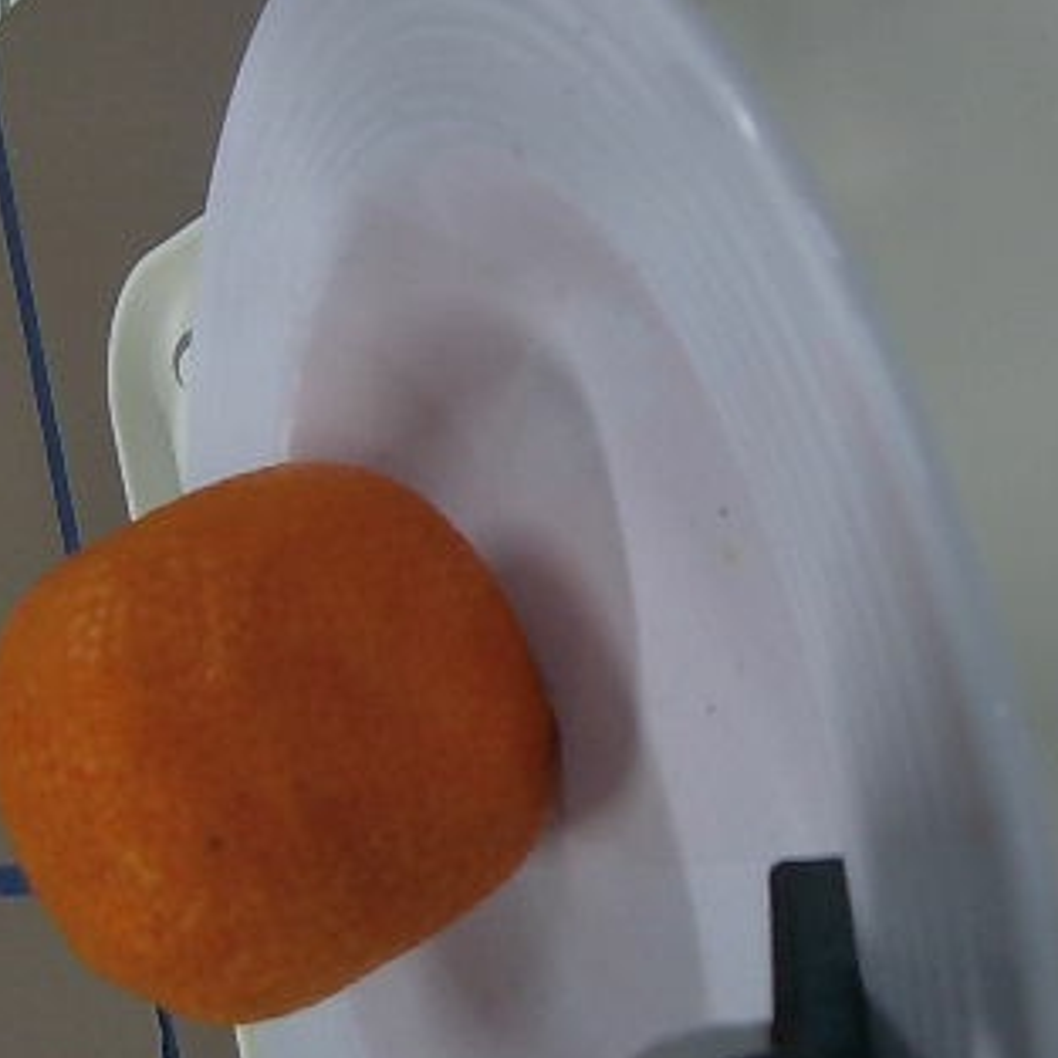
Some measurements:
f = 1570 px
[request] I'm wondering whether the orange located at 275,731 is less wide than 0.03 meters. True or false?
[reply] false
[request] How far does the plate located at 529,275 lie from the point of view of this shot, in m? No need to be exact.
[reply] 0.21 meters
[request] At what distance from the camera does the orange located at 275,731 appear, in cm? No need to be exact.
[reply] 21 centimeters
